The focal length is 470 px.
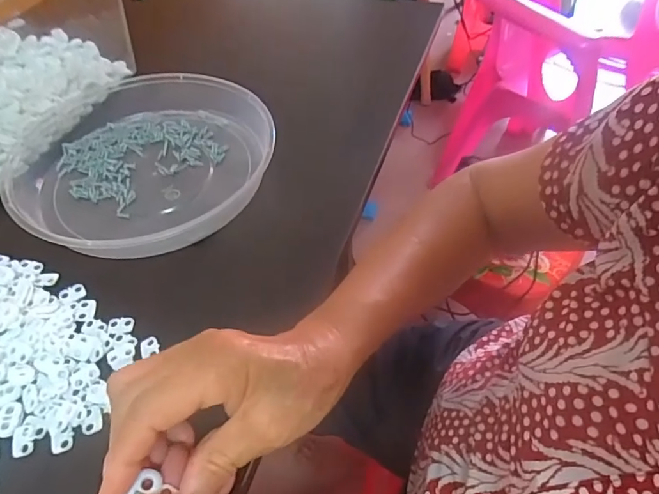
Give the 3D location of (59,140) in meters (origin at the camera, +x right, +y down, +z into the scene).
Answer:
(-0.281, -0.111, 0.489)

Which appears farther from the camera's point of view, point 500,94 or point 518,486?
point 500,94

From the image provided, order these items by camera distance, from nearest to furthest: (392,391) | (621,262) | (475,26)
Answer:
1. (621,262)
2. (392,391)
3. (475,26)

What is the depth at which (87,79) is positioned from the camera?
0.52 meters

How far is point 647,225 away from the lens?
222 mm

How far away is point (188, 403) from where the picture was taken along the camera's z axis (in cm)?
20.7

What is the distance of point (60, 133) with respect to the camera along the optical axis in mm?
489

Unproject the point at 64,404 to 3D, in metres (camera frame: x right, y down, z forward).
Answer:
(-0.173, 0.103, 0.304)

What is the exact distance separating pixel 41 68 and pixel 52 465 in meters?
0.45

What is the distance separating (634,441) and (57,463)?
0.32 m

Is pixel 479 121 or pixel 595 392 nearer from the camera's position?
pixel 595 392

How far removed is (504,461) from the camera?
11.23 inches

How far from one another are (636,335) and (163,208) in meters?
0.37

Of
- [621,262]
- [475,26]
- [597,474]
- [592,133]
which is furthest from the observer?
[475,26]

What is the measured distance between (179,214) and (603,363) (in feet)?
1.12

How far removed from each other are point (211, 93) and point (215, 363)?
370 mm

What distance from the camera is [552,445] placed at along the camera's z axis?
0.24m

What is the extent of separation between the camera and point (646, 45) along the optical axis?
121.1 centimetres

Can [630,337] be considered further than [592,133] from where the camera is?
No

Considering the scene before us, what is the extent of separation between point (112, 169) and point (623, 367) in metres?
0.45

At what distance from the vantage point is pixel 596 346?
24.2 cm

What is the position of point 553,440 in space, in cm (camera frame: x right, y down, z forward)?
(11.5, 9.9, 23.8)

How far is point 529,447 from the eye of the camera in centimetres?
25.4
